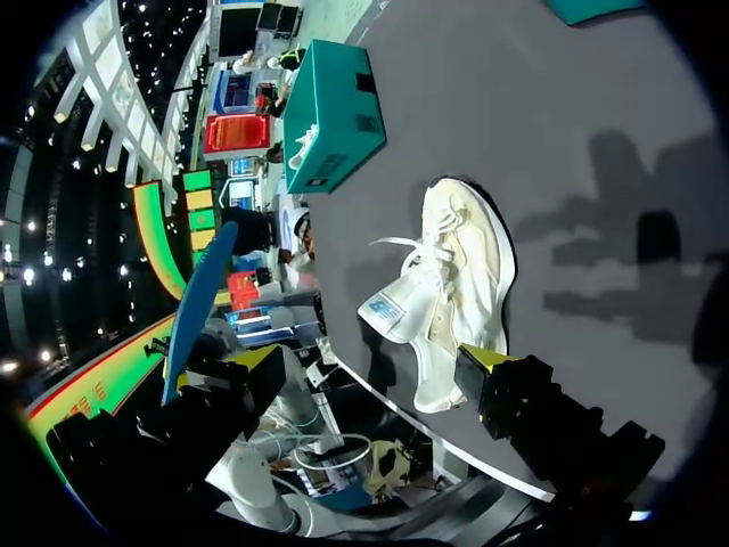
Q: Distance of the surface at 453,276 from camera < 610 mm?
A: Yep
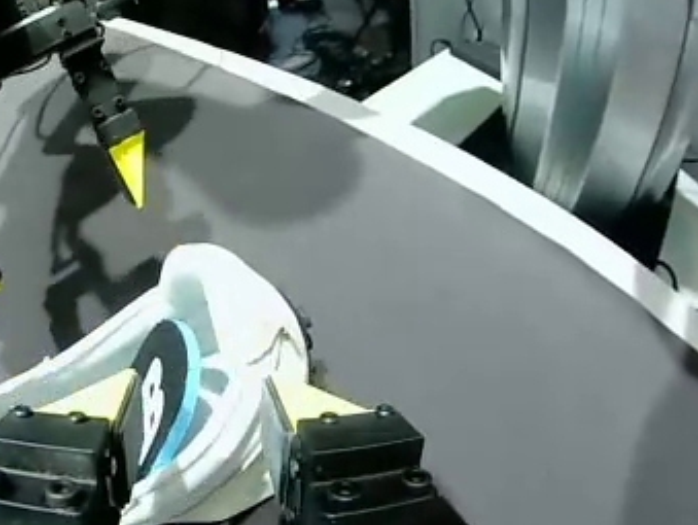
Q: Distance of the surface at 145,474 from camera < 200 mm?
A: Yep
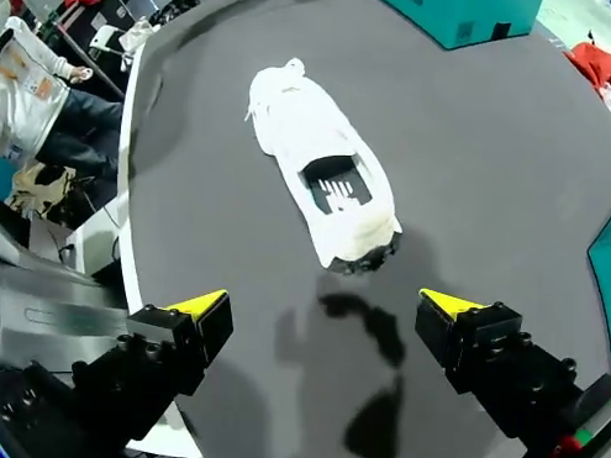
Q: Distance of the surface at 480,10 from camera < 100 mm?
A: Nope
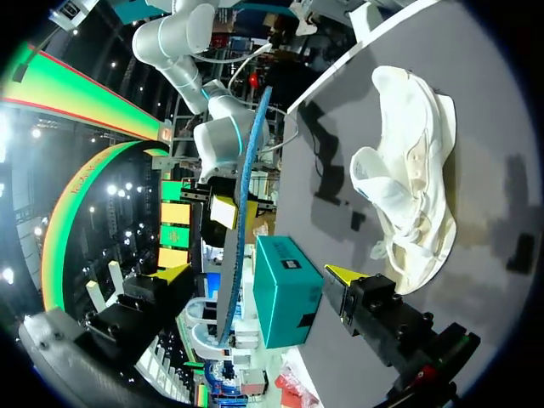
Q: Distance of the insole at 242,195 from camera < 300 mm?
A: Yep
